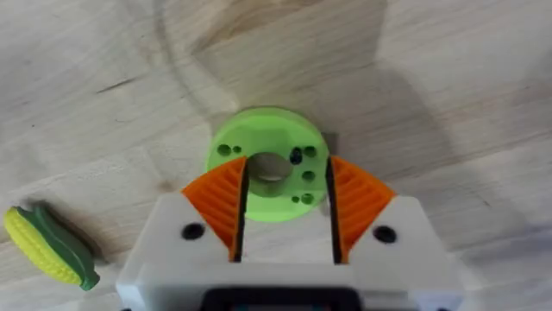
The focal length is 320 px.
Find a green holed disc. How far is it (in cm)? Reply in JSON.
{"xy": [268, 130], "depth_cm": 20.4}
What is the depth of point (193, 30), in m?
0.20
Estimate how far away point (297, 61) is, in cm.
20.2
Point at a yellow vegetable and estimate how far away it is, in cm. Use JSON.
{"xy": [47, 246], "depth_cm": 25.9}
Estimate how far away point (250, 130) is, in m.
0.20
